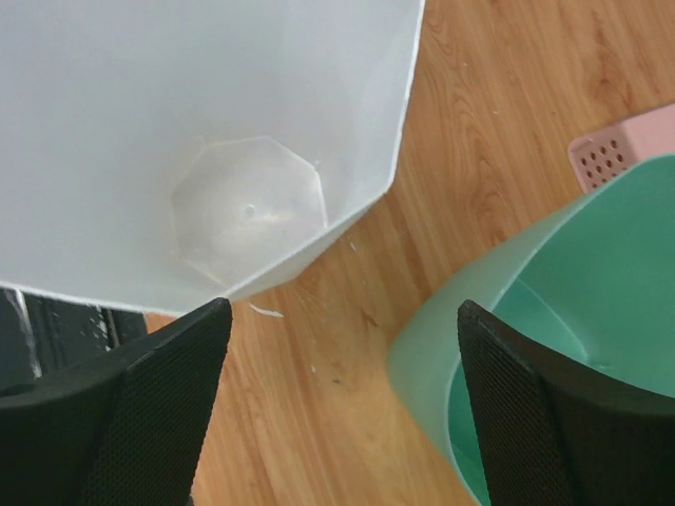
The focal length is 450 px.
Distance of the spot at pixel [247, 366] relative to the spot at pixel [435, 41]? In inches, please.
15.8

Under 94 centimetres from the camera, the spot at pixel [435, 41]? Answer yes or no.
yes

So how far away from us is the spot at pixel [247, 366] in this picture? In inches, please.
17.1

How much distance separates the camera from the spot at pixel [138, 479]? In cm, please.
9.0

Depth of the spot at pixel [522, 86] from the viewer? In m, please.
0.495

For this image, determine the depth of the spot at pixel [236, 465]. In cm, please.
42.1

